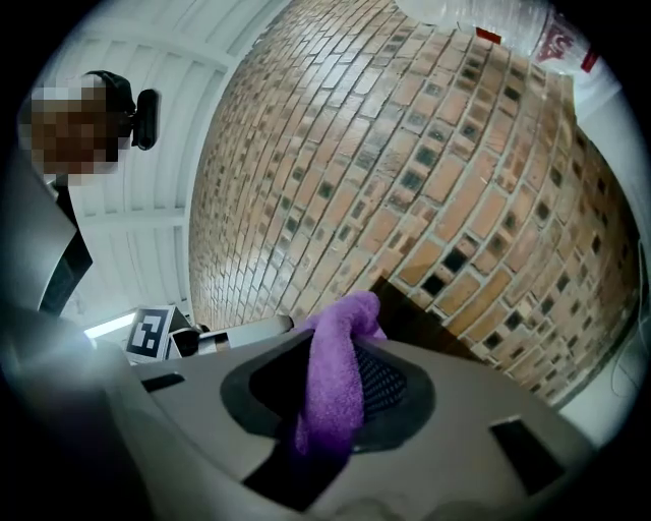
farther from camera (the point at [254, 359] vs the point at [404, 147]): the point at [404, 147]
viewer distance to the point at [409, 168]: 0.296 metres
closer to camera (the point at [327, 197] vs the point at [383, 221]): the point at [383, 221]
the point at [366, 227] depth: 0.371 metres
the point at [427, 181] depth (from camera): 0.283 metres
the point at [409, 168] → the point at [254, 359] length: 0.408 metres
